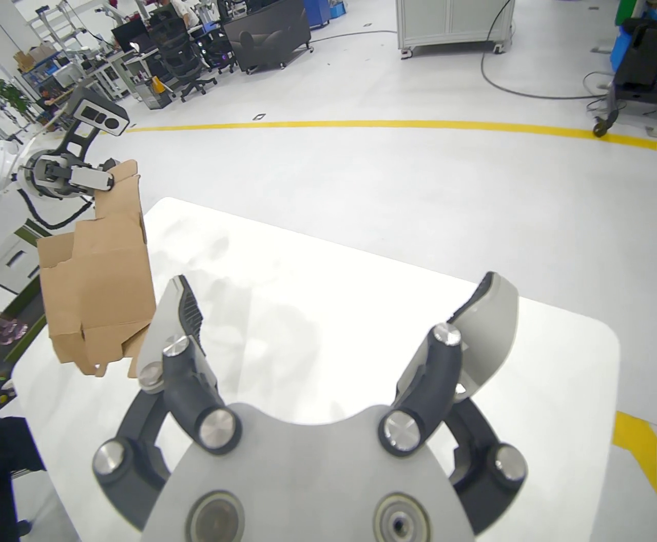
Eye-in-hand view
Which of the surface at (547, 31) or the surface at (532, 475) is the shorter distance from the camera?
Answer:
surface at (532, 475)
How far away does the surface at (357, 112) sit from the point where this was shot? (in cm) Just the number.
Answer:
198.5
If I'm looking through this camera, how far away is the surface at (484, 372)? (in cm) Just the number.
Answer:
7.5
the depth at the surface at (539, 128)? (in cm) Just the number.
Answer:
136.9
depth from camera for the surface at (97, 237)
(in cm) Just the number.
Answer:
24.9
